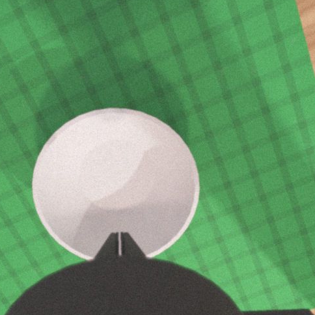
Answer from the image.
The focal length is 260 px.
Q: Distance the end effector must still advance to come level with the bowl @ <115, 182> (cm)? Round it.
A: 8
